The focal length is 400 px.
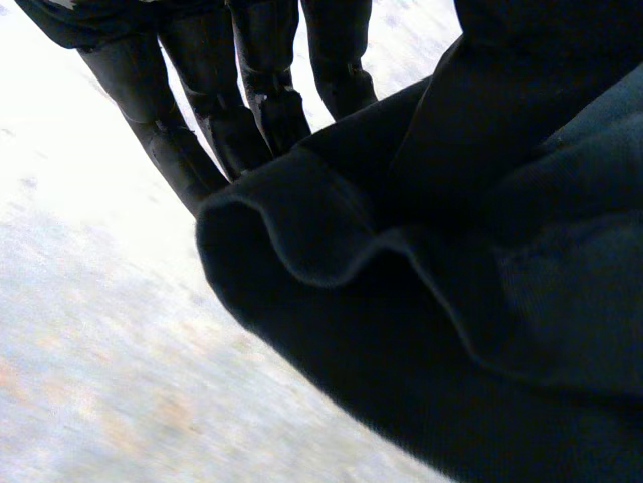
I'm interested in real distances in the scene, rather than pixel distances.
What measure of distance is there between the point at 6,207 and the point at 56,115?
141 millimetres

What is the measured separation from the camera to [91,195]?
1.678 feet

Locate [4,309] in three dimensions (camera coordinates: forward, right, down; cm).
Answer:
(45.8, -37.3, 7.6)

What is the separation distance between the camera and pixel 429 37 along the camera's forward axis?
2.306 feet

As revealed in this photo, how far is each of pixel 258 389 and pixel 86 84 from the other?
19.06 inches

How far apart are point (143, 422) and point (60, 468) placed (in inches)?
3.57

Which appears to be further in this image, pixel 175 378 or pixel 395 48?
pixel 395 48

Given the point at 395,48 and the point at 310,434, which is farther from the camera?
the point at 395,48

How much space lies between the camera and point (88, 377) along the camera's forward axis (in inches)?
17.72

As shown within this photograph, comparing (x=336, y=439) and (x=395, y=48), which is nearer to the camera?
(x=336, y=439)

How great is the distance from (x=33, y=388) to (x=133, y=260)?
0.18 meters

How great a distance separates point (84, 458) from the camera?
426 millimetres

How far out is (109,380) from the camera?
0.45 meters

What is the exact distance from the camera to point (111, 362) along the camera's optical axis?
0.46 meters

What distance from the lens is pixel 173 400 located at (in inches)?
17.87

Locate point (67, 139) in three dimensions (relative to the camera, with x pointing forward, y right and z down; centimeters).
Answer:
(52.6, -34.3, -14.2)

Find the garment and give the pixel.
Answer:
(451, 303)

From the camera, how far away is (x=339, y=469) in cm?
45.5
